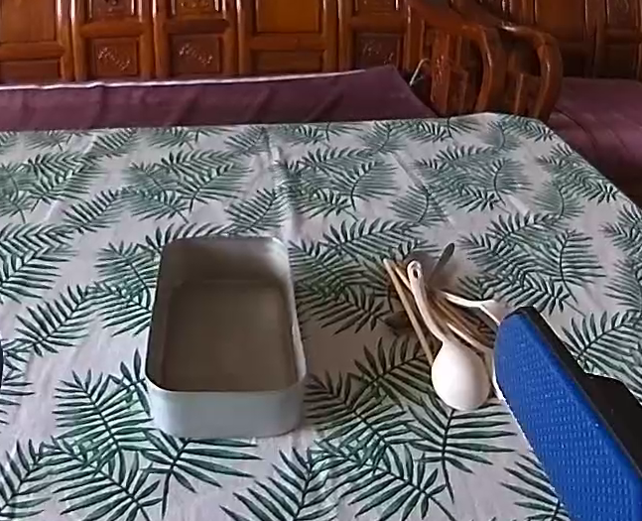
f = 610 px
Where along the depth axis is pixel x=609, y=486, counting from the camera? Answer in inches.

3.2 inches

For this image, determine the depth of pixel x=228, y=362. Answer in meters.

0.533 meters

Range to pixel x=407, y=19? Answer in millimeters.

1545 millimeters

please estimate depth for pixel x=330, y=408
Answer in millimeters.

500 millimeters

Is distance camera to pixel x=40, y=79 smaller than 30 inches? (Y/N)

N

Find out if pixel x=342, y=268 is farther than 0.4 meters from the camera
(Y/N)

Y

